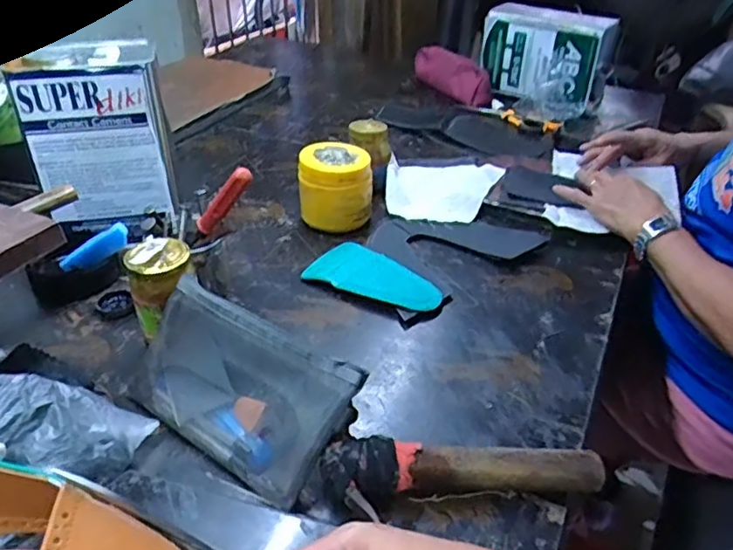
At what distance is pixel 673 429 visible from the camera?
0.763m

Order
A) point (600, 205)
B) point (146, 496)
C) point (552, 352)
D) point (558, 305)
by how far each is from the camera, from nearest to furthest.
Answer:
point (146, 496) < point (552, 352) < point (558, 305) < point (600, 205)

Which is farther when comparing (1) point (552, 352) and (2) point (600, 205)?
(2) point (600, 205)

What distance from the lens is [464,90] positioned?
127.0 centimetres

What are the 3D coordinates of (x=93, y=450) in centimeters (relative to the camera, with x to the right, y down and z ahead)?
(-21.2, 13.6, 48.1)

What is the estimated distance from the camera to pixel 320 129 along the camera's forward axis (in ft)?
3.775

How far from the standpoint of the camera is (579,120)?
4.036 ft

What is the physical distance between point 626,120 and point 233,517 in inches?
45.18

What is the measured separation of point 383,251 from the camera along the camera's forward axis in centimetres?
78.5

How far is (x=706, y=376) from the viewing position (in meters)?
0.750

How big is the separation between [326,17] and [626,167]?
1407 millimetres

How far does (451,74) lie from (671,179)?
0.590 metres

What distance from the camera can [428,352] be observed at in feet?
2.084

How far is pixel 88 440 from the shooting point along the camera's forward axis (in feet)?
1.583

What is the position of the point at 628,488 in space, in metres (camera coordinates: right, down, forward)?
(0.565, 0.460, 1.332)

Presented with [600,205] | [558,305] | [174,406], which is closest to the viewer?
[174,406]

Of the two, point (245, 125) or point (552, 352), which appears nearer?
point (552, 352)

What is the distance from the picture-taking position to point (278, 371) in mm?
541

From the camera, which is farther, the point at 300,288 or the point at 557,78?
the point at 557,78

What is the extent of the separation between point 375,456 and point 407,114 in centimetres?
87.6

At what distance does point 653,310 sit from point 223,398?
54.5 centimetres

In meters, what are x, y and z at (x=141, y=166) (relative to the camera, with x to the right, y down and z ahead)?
(-0.273, -0.132, 0.750)

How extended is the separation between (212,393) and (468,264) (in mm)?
364
